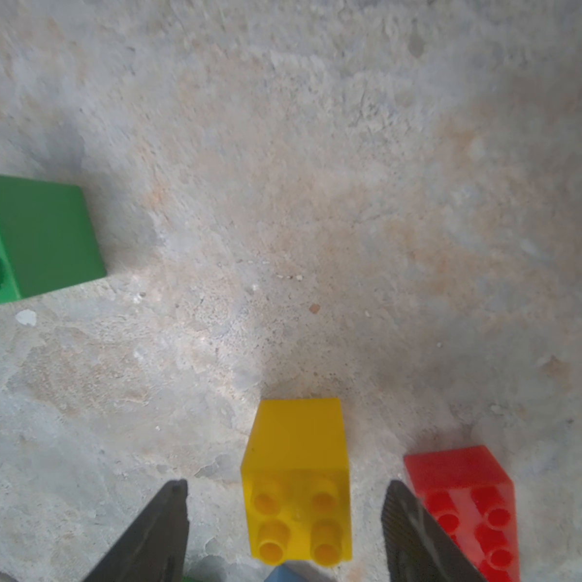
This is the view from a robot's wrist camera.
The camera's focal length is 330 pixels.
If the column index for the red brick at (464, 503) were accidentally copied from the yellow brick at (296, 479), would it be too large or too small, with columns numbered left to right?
too small
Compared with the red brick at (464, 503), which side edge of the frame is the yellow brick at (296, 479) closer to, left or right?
left
